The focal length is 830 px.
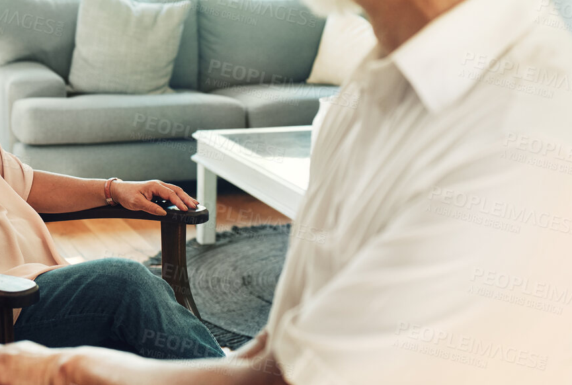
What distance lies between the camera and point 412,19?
0.86 metres

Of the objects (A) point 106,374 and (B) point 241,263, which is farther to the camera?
(B) point 241,263

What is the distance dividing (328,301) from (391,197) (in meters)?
0.12

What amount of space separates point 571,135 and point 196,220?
1167 mm

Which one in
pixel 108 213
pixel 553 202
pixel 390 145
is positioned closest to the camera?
pixel 553 202

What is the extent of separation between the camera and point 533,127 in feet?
2.34

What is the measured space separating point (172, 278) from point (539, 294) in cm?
132

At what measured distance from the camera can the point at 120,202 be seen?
1.84 m

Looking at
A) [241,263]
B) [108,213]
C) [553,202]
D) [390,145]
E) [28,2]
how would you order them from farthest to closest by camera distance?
[28,2]
[241,263]
[108,213]
[390,145]
[553,202]

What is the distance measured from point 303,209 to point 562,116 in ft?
1.06

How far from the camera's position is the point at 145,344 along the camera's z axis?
5.01 feet

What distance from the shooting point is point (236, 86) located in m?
4.58

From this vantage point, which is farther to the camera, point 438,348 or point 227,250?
point 227,250

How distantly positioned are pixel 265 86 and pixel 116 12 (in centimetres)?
94

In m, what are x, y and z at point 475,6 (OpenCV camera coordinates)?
(0.18, -0.18, 0.81)

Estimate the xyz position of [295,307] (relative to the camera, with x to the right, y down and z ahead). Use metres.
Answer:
(0.01, 0.13, 0.93)

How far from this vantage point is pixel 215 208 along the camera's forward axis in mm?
3472

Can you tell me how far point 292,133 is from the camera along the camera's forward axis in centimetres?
353

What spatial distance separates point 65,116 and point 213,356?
236 cm

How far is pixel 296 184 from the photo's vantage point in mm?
2669

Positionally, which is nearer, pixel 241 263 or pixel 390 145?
pixel 390 145

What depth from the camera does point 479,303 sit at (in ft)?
2.25

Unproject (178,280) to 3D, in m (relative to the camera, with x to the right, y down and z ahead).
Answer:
(-0.25, 0.20, 1.93)
